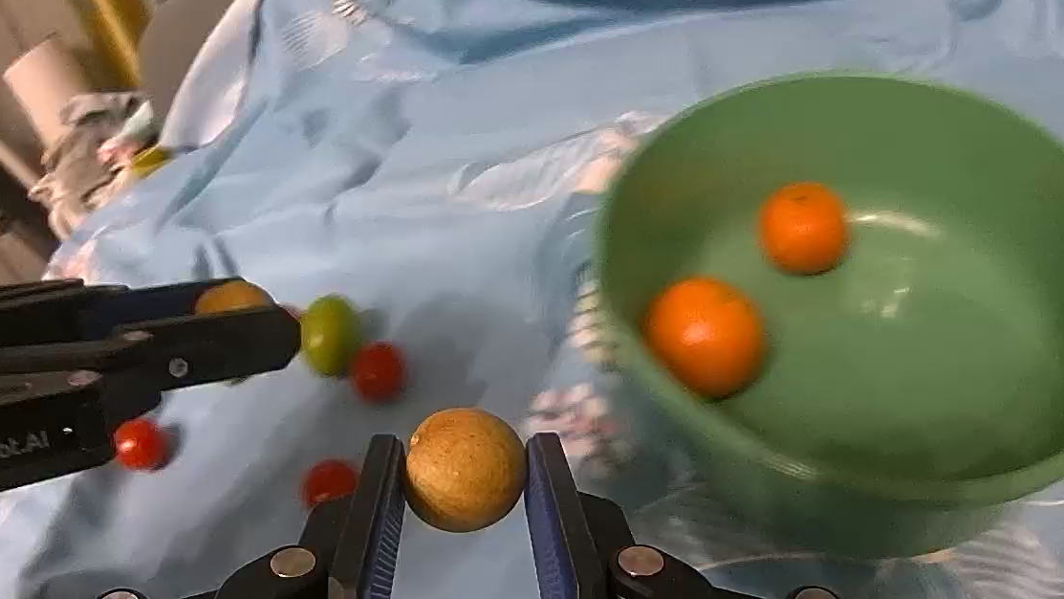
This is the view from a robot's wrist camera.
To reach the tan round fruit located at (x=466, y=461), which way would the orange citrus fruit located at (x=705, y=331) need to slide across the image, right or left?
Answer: left
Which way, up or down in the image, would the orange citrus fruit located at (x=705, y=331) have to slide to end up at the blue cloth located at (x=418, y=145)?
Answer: up
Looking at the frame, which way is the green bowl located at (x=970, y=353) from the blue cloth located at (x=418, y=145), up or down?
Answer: down
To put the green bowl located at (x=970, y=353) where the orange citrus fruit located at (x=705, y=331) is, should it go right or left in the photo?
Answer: left
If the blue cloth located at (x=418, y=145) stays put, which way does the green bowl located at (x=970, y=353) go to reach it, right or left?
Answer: left
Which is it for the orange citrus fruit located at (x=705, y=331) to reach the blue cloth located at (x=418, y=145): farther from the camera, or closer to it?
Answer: farther
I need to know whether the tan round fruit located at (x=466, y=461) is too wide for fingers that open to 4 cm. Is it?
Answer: no
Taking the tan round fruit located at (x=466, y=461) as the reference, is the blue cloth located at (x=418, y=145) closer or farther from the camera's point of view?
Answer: farther
